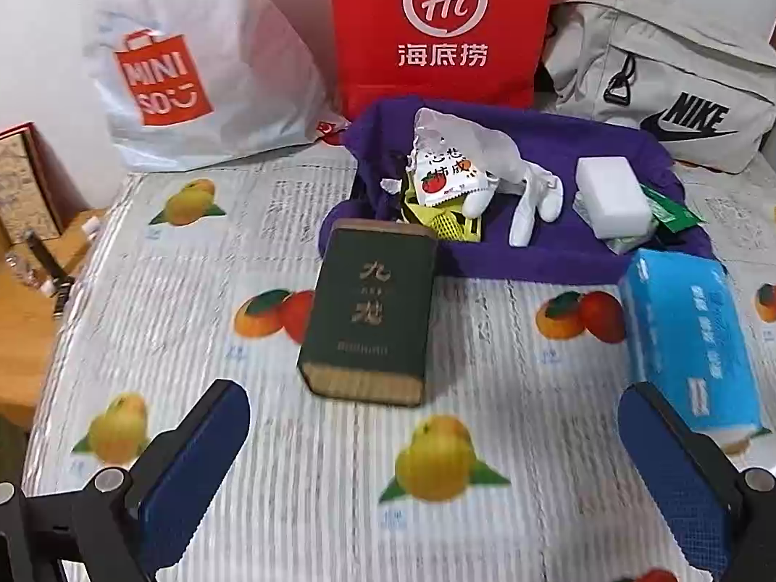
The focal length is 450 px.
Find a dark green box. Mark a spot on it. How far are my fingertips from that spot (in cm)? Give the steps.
Where the fingertips would meet: at (433, 374), depth ≈ 13.1 cm
Dark green box: at (369, 319), depth ≈ 27.7 cm
Forward = object depth − fingertip depth = 27.7 − 13.1 = 14.6 cm
Right of the fingertips ≈ -4.0 cm
Down from the fingertips ≈ 0.4 cm
Straight-line distance = √(forward² + right² + down²) = √(14.6² + (-4.0)² + 0.4²) = 15.1 cm
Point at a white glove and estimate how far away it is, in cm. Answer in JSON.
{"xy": [532, 196], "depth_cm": 38.7}
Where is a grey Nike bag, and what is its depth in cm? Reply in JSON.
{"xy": [674, 80], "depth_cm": 43.3}
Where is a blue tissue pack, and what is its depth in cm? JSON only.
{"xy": [695, 335], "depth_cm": 28.5}
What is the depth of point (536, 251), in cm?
35.4
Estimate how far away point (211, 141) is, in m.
0.40
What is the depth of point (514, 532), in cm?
25.1
